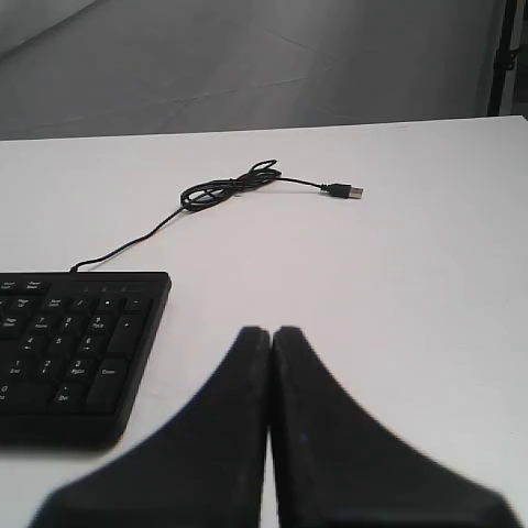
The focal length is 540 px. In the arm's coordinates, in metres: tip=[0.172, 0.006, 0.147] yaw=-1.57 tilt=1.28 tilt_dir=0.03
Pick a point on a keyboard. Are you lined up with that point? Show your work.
Keyboard: at (23, 347)
Spot straight below the gripper: below the picture
Error right in the picture ≈ -0.152 m
Error up in the picture ≈ 0.145 m
Picture right, in the arm's axes = (cos(yaw), sin(yaw)) = (cos(-1.57), sin(-1.57)) = (0.001, -1.000)
Picture up, in the arm's axes = (-sin(yaw), cos(yaw)) = (1.000, 0.001)
Move = error right · picture right + error up · picture up = -0.152 · (0.001, -1.000) + 0.145 · (1.000, 0.001) = (0.145, 0.152) m
Target = tip + move = (0.172, 0.006) + (0.145, 0.152) = (0.317, 0.158) m
Length of the move = √(0.145² + 0.152²) = 0.210 m
Lined up (within 0.02 m)? 0.210 ≥ 0.02, so no
